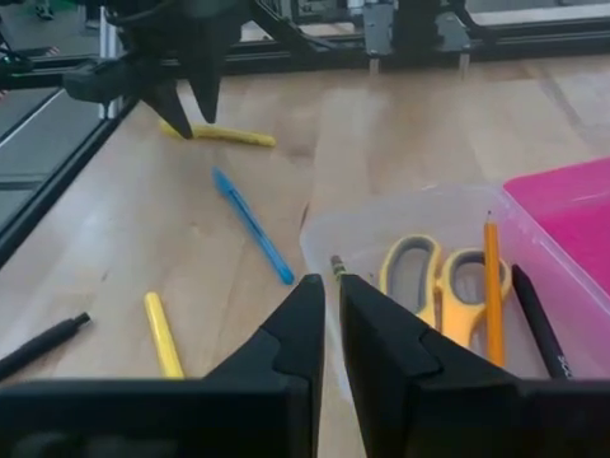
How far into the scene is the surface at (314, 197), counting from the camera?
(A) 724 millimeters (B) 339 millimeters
(B)
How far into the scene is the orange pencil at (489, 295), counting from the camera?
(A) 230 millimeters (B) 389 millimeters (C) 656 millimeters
(A)
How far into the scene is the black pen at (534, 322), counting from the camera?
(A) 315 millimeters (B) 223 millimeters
(B)
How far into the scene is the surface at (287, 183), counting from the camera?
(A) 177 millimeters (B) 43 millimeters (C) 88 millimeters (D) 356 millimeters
(D)
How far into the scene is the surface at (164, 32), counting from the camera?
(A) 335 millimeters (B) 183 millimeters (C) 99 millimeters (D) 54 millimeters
(A)
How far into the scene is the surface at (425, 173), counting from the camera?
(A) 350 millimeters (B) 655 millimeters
(A)
